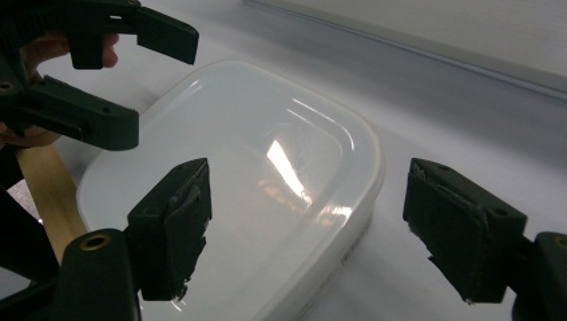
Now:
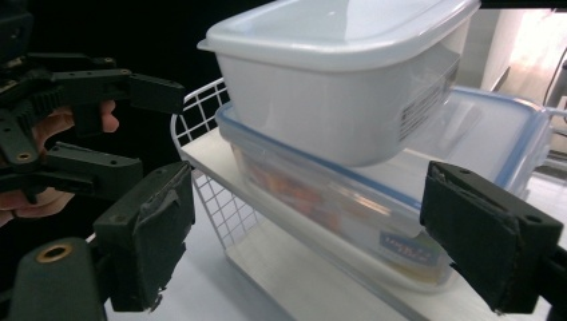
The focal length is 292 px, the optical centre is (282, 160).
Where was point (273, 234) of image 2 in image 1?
out of view
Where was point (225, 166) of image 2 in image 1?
out of view
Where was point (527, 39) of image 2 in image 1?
out of view
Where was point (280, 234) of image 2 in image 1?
out of view
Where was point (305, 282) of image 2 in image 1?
out of view
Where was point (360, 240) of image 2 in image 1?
out of view
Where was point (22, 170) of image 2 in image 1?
moved
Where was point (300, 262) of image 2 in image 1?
out of view
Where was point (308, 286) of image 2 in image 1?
out of view
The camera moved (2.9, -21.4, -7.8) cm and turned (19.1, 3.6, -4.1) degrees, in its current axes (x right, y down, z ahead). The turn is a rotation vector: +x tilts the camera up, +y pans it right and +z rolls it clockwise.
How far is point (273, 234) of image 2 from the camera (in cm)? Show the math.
Same point in image 1: out of view, so can't triangulate
Depth by eye ≈ 44.2 cm
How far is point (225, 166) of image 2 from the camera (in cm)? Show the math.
Same point in image 1: out of view, so can't triangulate
Depth by eye ≈ 28.4 cm
